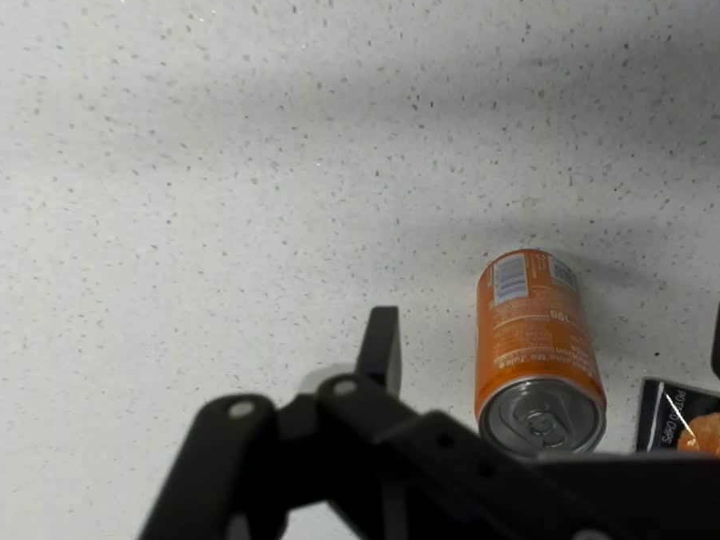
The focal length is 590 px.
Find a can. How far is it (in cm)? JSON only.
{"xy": [536, 323], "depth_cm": 26.0}
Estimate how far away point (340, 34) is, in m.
0.27
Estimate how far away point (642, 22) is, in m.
0.26
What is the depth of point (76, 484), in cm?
44.1
